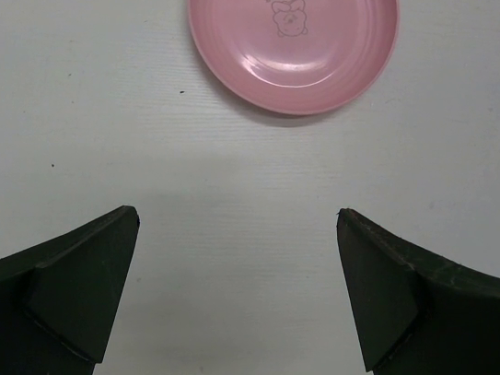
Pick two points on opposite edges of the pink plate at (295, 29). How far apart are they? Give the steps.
Physical span ≈ 19.3 cm
Edge pixels: (192, 33), (396, 33)
Span in pixels = 396 - 192 = 204 px
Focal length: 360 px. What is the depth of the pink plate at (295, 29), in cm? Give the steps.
Depth = focal length × physical span / span in pixels = 360 × 19.3 / 204 = 34.1 cm
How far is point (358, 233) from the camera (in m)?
0.119
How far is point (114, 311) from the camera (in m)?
0.129
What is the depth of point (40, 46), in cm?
32.9
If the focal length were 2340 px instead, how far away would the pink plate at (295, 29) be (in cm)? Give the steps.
Depth = focal length × physical span / span in pixels = 2340 × 19.3 / 204 = 221.4 cm
